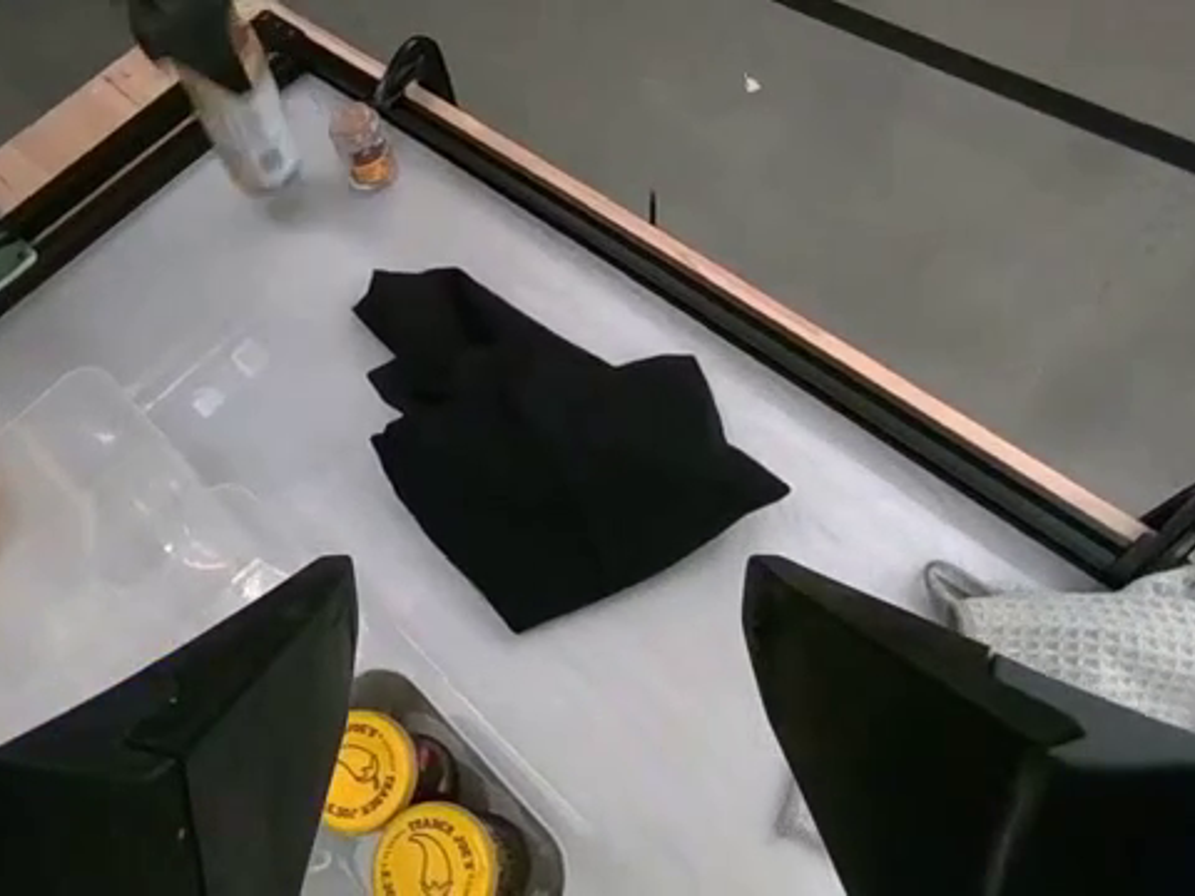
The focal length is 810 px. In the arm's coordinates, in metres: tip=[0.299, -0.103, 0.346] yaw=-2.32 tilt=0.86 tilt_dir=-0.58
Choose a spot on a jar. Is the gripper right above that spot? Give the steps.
Jar: pixel (394, 772)
Spot straight below the gripper: (636, 805)
Error right in the picture ~ -0.096 m
Error up in the picture ~ 0.005 m
Picture right, in the arm's axes = (cos(yaw), sin(yaw)) = (cos(-2.32), sin(-2.32)) = (-0.681, -0.732)
Picture up, in the arm's axes = (-sin(yaw), cos(yaw)) = (0.732, -0.681)
Move = error right * picture right + error up * picture up = -0.096 * (-0.681, -0.732) + 0.005 * (0.732, -0.681) = (0.069, 0.067) m
Goal = tip + move = (0.299, -0.103) + (0.069, 0.067) = (0.368, -0.036) m
Distance to move = sqrt(0.069**2 + 0.067**2) = 0.096 m
Lined up (within 0.02 m)? 0.096 >= 0.02, so no
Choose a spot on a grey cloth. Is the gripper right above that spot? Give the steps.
Grey cloth: pixel (1156, 643)
Spot straight below the gripper: (636, 805)
Error right in the picture ~ 0.244 m
Error up in the picture ~ 0.064 m
Picture right, in the arm's axes = (cos(yaw), sin(yaw)) = (cos(-2.32), sin(-2.32)) = (-0.681, -0.732)
Picture up, in the arm's axes = (-sin(yaw), cos(yaw)) = (0.732, -0.681)
Move = error right * picture right + error up * picture up = 0.244 * (-0.681, -0.732) + 0.064 * (0.732, -0.681) = (-0.119, -0.222) m
Goal = tip + move = (0.299, -0.103) + (-0.119, -0.222) = (0.180, -0.325) m
Distance to move = sqrt((-0.119)**2 + (-0.222)**2) = 0.252 m
Lined up (within 0.02 m)? 0.252 >= 0.02, so no
